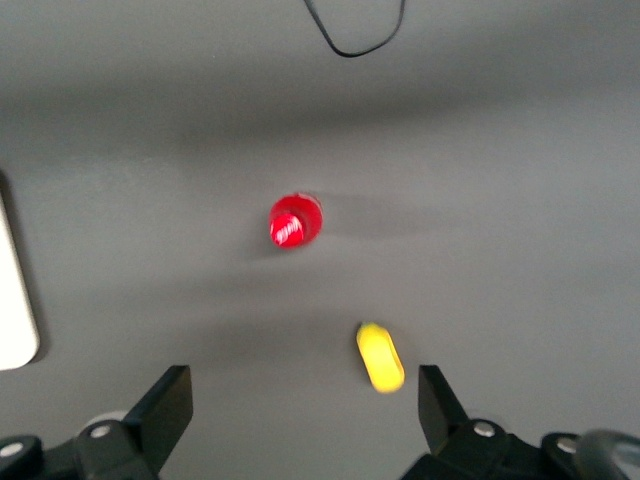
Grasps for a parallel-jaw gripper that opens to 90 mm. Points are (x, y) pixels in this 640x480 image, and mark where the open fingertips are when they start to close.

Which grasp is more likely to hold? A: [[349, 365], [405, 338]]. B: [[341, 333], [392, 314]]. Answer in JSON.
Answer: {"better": "A", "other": "slips"}

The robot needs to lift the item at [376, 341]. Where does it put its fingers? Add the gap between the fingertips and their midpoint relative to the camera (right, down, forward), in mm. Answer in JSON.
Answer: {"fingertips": [[357, 362], [399, 345]], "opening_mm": 57, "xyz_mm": [67, 142, 482]}

